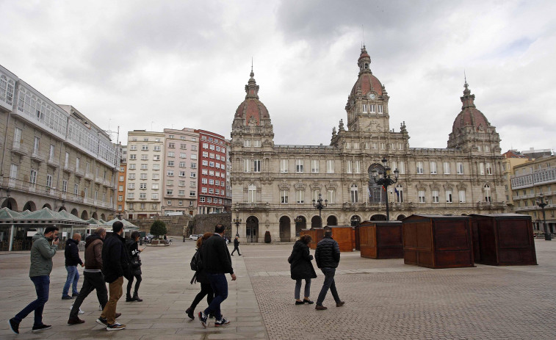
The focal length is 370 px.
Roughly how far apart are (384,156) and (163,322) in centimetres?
5461

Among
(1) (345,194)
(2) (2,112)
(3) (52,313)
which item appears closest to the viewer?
(3) (52,313)

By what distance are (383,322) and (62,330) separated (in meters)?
6.14

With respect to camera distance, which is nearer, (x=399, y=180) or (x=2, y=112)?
(x=2, y=112)

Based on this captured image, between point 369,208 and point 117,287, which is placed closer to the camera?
point 117,287

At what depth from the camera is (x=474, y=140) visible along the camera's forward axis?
206 feet

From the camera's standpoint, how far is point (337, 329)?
696 cm

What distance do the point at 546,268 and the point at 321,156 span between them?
1712 inches

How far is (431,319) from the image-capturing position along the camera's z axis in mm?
7477

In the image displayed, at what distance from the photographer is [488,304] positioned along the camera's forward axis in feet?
28.6

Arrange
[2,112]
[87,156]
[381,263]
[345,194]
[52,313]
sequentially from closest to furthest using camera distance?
1. [52,313]
2. [381,263]
3. [2,112]
4. [87,156]
5. [345,194]

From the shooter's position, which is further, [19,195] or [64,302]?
[19,195]

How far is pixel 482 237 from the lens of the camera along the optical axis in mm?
17594

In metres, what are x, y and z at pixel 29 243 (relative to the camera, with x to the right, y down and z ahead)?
(-20.74, 6.14, 31.22)

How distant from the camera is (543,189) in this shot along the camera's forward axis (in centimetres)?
6875

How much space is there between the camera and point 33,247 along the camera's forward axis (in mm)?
7344

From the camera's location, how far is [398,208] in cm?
5697

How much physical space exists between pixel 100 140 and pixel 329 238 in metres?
50.2

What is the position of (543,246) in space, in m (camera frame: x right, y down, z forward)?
(22.25, 6.41, 31.36)

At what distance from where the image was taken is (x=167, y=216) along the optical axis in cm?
7494

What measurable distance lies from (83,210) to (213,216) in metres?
23.0

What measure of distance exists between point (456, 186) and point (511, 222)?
48.0 m

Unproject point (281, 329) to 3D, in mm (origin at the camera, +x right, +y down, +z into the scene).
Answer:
(69, 3012, 7062)
